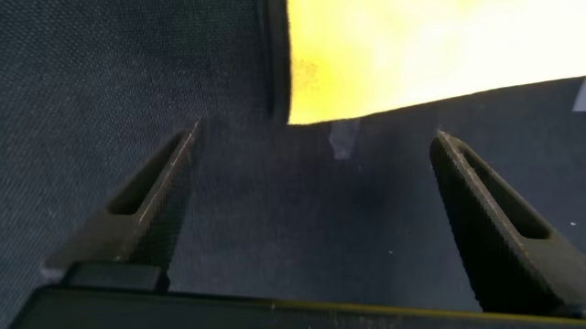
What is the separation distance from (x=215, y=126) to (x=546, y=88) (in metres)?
0.243

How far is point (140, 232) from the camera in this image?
0.072 metres

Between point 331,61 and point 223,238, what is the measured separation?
120 mm

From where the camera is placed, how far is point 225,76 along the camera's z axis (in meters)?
0.152

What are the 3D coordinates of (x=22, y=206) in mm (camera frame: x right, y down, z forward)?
(-129, 21, 142)

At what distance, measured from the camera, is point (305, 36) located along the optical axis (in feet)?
0.503

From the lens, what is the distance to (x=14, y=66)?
126 millimetres

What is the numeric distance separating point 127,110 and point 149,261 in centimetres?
9.3

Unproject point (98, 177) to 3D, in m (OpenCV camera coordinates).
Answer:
(-0.095, 0.007, 0.148)

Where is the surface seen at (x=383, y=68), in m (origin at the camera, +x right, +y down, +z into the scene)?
(0.055, -0.054, 0.169)

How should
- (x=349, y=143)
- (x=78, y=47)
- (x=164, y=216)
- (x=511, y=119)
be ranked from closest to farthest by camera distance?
1. (x=164, y=216)
2. (x=78, y=47)
3. (x=349, y=143)
4. (x=511, y=119)

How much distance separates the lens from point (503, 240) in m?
0.077

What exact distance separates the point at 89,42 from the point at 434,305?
12.15 inches

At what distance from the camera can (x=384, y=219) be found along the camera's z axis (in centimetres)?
21.1

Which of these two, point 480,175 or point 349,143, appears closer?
point 480,175

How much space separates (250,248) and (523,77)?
217 mm

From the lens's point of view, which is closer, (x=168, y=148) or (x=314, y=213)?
(x=168, y=148)

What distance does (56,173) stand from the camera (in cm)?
14.2

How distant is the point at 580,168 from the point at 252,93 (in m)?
0.298

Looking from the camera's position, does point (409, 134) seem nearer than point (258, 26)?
No

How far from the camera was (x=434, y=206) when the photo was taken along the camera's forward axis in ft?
0.727

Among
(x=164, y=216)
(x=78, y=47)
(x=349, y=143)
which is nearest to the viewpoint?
(x=164, y=216)

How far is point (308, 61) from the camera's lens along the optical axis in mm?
157
